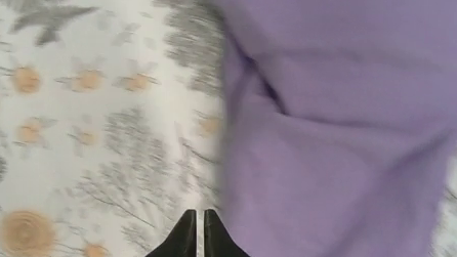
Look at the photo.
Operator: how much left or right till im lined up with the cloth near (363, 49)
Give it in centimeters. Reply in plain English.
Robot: Centering the tool tip on the cloth near (363, 49) calls for a sideways translation of 10.3 centimeters to the right.
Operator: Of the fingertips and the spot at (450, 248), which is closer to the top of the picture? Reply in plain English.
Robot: The fingertips are closer to the top edge than the spot at (450, 248).
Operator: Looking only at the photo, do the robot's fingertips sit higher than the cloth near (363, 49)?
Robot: No.
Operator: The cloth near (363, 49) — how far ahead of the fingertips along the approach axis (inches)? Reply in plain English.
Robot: The gripper's remaining advance to be level with the cloth near (363, 49) is 5.5 inches.
